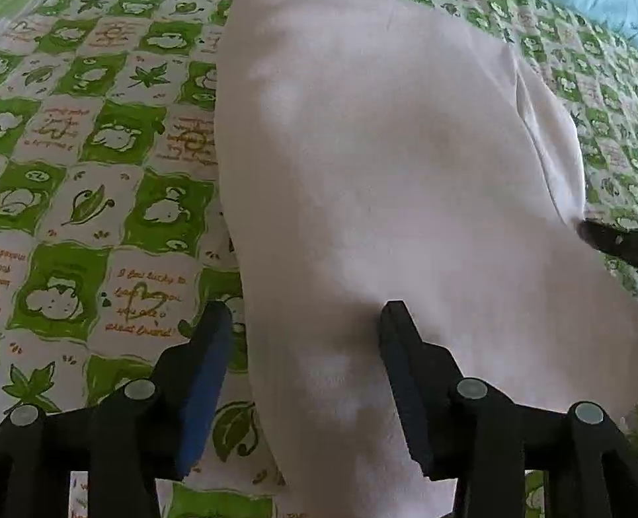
Is it pixel (585, 238) or the folded white garment at (413, 186) that's farther from the camera?
A: pixel (585, 238) B: the folded white garment at (413, 186)

A

Is it pixel (443, 425) or the green-and-white checked bedspread at (36, 133) that's farther from the camera?
A: the green-and-white checked bedspread at (36, 133) B: pixel (443, 425)

A

Is it pixel (380, 110) or pixel (448, 362) that's farther from the camera?
A: pixel (380, 110) B: pixel (448, 362)

A

Is it pixel (436, 126) or pixel (349, 454) that's farther from the camera?
A: pixel (349, 454) B: pixel (436, 126)

B

What depth would a depth sensor at the camera report for pixel (170, 181)?
A: 32.7 centimeters B: 19.3 centimeters C: 11.3 centimeters

B

What's the distance between the green-and-white checked bedspread at (36, 133) and the folded white garment at (413, 186)?
A: 11.0 centimeters B: 19.9 centimeters

B

